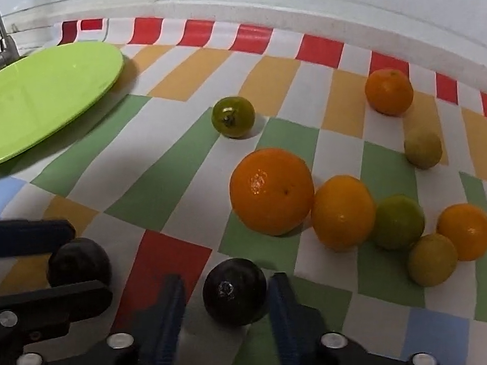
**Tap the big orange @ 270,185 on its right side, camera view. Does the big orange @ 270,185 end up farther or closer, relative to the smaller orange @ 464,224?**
farther

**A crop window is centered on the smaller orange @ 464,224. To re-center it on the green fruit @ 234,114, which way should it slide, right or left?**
left

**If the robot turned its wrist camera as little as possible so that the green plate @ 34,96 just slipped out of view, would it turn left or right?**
right

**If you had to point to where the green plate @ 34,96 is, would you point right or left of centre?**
left

